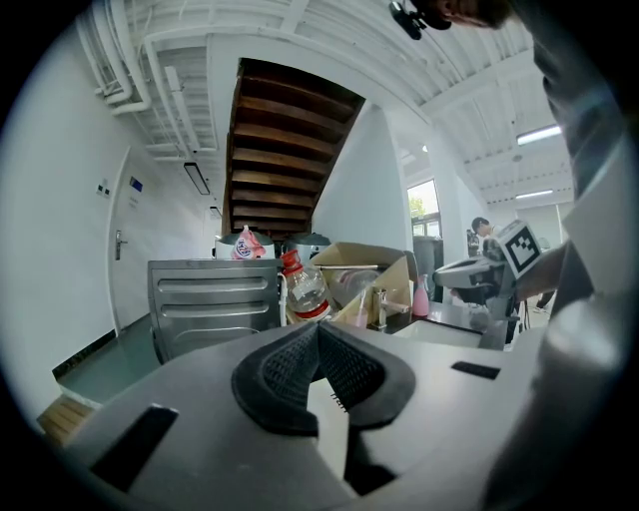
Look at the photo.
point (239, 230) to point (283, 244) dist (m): 0.93
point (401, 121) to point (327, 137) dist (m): 0.89
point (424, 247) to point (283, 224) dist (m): 2.04
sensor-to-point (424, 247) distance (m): 1.30
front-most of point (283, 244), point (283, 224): point (283, 244)
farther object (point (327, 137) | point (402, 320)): point (327, 137)
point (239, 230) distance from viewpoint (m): 2.19
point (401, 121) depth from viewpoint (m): 1.25
